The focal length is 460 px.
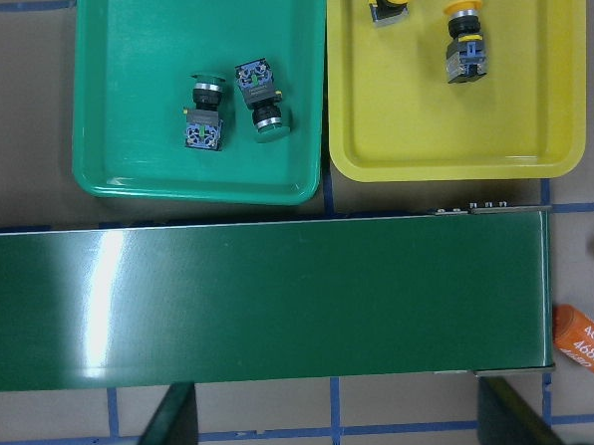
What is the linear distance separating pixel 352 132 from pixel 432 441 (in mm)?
353

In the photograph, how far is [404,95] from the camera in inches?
19.39

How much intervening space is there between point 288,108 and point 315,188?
9.3cm

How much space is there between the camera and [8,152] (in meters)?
0.495

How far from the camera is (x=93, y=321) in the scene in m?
0.440

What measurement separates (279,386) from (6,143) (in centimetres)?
39.4

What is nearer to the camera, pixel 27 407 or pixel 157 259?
pixel 157 259

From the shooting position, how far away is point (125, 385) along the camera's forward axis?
441mm

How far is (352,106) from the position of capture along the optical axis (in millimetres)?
492

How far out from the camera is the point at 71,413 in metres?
0.512

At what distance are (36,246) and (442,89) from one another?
435 mm

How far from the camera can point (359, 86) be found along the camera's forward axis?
0.492 metres

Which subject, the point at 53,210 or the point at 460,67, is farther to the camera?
the point at 53,210

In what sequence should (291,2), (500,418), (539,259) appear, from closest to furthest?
(500,418)
(539,259)
(291,2)

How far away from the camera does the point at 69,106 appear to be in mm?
493

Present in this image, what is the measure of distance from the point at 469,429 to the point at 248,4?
522mm

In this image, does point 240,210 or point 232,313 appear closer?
point 232,313

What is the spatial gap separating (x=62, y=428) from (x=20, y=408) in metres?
0.051

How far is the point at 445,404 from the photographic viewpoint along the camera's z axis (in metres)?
0.513

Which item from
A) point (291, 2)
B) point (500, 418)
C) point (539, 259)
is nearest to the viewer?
point (500, 418)

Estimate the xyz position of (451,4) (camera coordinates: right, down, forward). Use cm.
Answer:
(15.4, -21.7, 45.9)

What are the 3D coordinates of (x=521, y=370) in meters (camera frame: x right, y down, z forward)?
(0.214, 0.141, 0.438)

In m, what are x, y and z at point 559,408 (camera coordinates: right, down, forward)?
(0.296, 0.210, 0.518)
